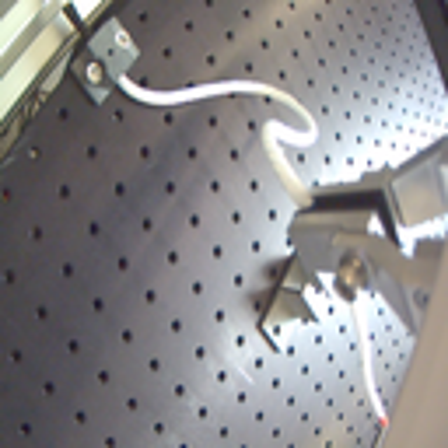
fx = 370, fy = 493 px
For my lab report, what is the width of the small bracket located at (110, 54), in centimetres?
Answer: 2.3 cm
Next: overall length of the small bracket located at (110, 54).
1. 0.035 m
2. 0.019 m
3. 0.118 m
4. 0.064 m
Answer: 1. 0.035 m
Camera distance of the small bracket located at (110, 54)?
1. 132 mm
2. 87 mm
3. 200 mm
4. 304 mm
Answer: 3. 200 mm
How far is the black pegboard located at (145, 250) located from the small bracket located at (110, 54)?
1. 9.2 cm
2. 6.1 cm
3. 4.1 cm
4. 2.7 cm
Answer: 1. 9.2 cm
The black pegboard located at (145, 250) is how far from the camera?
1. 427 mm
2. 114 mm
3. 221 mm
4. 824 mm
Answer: 3. 221 mm
